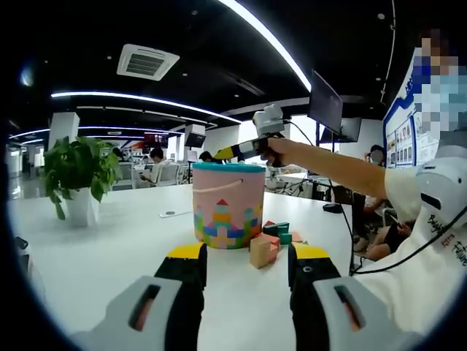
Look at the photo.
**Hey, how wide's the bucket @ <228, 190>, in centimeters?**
roughly 17.1 centimeters

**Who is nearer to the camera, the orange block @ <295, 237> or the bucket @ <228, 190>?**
the bucket

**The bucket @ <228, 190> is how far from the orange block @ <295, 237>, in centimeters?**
roughly 23.4 centimeters

